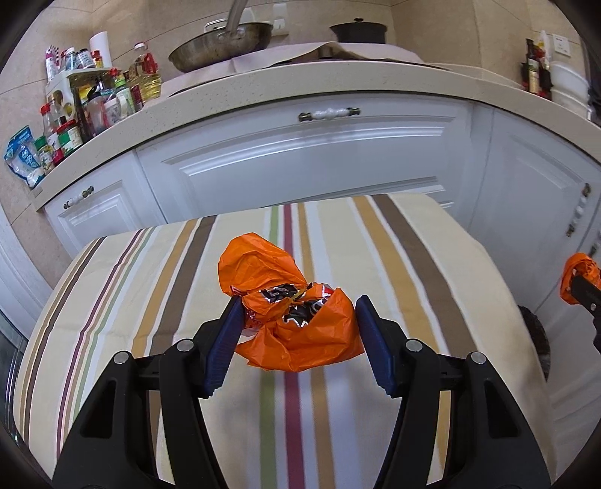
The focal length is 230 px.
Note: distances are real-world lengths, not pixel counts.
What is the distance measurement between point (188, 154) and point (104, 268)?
27.4 centimetres

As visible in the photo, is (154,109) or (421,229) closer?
(421,229)

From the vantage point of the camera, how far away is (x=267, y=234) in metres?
0.316

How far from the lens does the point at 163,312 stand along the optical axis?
0.229m

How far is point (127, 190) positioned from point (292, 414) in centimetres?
50.6

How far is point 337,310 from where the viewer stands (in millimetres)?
102

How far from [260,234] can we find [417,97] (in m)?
0.437

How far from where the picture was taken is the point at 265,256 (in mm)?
118

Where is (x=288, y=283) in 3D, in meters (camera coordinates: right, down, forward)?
(-0.007, 0.020, 0.116)

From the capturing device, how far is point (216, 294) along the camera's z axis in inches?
9.59

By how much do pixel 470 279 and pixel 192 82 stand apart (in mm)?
645

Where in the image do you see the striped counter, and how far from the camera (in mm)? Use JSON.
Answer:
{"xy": [413, 263], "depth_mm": 237}

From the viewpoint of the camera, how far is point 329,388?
0.153 meters

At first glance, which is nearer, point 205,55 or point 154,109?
point 154,109

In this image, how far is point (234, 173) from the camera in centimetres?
43.6

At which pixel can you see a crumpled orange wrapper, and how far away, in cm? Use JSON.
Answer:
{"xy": [285, 301], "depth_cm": 11.2}

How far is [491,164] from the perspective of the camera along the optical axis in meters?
0.427

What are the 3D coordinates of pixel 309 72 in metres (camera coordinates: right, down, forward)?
(0.013, -0.294, 0.320)

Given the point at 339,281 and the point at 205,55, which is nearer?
the point at 339,281
